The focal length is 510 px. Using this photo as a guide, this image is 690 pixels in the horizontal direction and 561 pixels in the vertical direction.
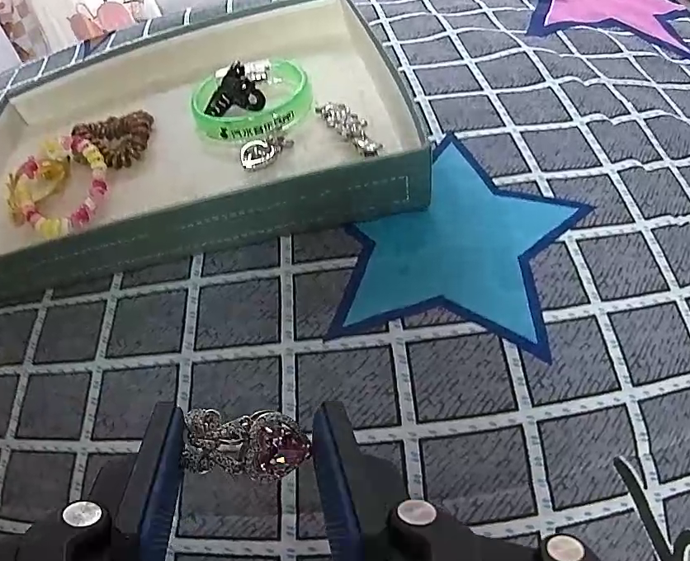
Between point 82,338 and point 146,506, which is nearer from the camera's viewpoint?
point 146,506

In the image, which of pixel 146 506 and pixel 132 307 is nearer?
pixel 146 506

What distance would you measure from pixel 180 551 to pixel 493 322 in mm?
144

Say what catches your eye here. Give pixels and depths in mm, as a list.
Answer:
- blue star (450, 256): 217 mm
- grey grid cloth (549, 471): 156 mm
- purple stone (252, 446): 123 mm
- green-walled tray (177, 231): 219 mm
- purple star (607, 0): 362 mm

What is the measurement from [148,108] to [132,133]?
0.054 metres

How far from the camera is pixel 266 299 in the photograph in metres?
0.214

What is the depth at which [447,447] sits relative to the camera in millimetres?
167

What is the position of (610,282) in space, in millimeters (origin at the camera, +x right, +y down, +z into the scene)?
(115, 0, 198)

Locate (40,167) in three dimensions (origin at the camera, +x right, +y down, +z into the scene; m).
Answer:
(-0.193, -0.076, 0.279)

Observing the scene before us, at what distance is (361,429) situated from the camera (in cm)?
17.5

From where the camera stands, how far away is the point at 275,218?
8.83 inches

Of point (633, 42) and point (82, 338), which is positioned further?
point (633, 42)

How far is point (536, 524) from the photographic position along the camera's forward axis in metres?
0.146

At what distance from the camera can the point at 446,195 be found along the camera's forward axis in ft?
0.785

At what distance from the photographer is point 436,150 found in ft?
0.853

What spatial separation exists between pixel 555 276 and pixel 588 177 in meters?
0.070

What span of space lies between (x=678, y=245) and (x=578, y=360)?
8.7 centimetres

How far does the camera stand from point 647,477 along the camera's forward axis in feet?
0.485
